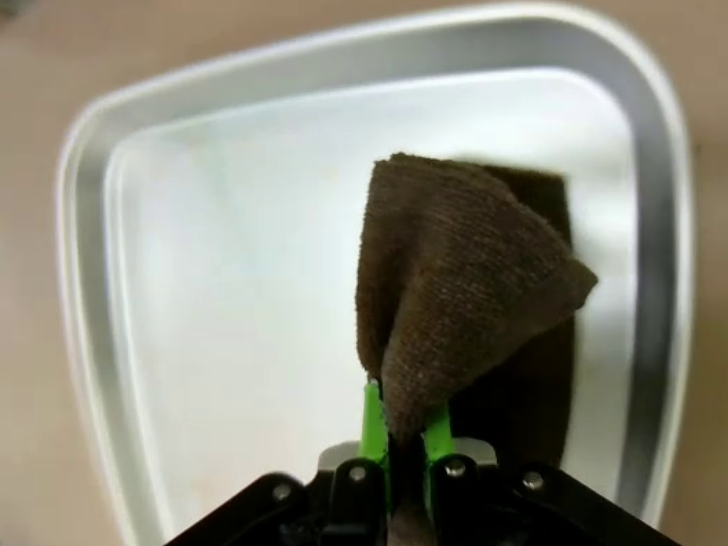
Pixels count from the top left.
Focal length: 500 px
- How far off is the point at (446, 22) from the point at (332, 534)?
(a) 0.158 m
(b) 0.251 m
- a
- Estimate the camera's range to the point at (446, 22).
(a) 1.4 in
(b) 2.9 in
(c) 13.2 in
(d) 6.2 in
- d
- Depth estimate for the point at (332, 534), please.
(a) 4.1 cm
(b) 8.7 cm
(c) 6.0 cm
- b
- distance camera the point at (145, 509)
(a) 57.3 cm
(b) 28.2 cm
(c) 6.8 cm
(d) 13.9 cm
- b
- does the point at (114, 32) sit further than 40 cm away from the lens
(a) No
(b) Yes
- a
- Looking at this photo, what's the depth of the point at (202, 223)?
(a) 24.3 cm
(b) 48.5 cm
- a
